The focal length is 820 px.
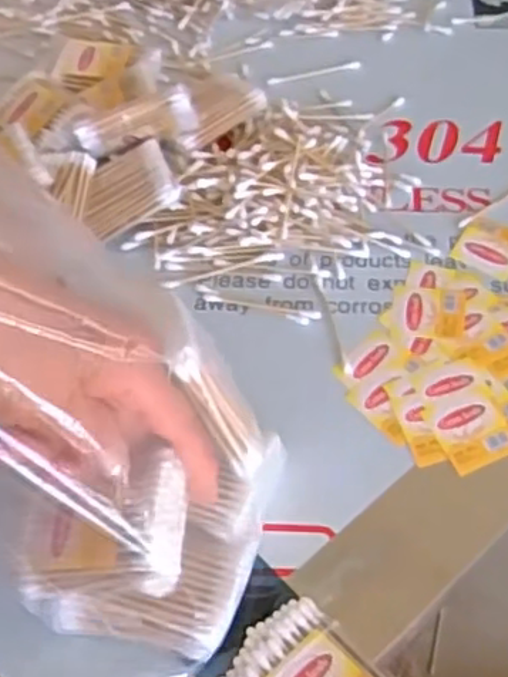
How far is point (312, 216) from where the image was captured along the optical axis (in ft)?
1.69

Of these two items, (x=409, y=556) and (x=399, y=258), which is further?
(x=399, y=258)

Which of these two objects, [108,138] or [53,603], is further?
[108,138]

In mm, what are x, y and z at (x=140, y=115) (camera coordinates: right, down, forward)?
(-69, -136, 513)

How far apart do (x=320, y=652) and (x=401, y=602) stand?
1.95 inches

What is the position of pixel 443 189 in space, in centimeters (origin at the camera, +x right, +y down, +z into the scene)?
(12.7, -9.9, 54.8)

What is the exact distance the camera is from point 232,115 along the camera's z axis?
1.858 feet

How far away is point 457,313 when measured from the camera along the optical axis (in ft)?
1.59

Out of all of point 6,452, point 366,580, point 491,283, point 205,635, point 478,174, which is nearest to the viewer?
point 6,452

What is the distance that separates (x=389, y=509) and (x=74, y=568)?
16.2cm

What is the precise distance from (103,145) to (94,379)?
270 mm

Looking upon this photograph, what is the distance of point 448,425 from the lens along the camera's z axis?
0.44 meters

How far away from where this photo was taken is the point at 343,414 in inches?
17.84

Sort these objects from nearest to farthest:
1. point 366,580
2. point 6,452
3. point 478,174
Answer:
point 6,452 < point 366,580 < point 478,174

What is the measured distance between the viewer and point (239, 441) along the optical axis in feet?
1.19

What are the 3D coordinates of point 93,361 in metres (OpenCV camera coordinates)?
(-0.059, 0.009, 0.305)

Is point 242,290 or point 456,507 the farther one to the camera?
point 242,290

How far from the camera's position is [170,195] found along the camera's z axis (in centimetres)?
51.6

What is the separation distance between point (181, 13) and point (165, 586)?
0.49m

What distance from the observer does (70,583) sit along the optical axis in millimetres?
341

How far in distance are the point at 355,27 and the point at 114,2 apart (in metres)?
0.20

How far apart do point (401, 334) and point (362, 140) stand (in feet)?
0.54

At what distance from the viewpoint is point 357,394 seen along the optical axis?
458mm
